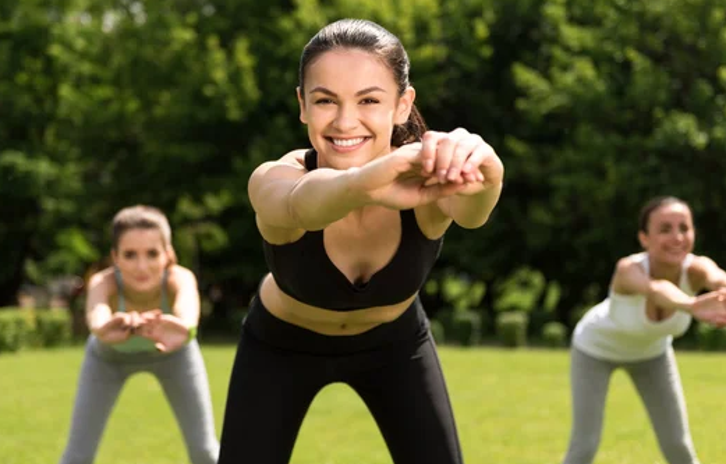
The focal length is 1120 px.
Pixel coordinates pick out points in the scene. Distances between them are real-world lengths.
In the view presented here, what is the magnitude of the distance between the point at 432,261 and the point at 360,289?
363 millimetres

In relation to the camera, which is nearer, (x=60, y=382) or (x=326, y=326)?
(x=326, y=326)

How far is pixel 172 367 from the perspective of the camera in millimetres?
7297

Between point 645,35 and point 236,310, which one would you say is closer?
point 645,35

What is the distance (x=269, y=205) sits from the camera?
387 centimetres

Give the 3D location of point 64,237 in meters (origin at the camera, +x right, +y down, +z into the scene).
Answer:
(-10.23, 0.19, 38.23)

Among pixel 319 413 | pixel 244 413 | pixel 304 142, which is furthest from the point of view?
pixel 304 142

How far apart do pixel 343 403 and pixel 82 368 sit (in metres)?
9.38

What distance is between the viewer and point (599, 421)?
726cm

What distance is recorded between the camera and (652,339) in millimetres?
7112

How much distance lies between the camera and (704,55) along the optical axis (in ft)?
94.9

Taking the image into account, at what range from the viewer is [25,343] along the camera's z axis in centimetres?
2855

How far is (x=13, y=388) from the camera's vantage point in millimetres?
19433

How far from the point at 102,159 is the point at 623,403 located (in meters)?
25.5

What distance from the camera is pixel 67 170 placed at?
3566cm

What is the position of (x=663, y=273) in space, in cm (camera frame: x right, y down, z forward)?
(191, 27, 711)

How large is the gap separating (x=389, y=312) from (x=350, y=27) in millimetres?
1190

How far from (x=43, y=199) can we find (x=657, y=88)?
753 inches

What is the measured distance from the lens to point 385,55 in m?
4.03

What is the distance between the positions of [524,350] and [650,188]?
17.7 ft

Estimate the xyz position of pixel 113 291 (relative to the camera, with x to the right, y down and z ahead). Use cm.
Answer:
(-164, 39, 733)

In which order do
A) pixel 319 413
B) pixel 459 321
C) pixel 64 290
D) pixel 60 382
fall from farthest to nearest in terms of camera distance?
pixel 64 290 > pixel 459 321 > pixel 60 382 > pixel 319 413

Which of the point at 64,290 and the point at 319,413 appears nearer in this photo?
the point at 319,413
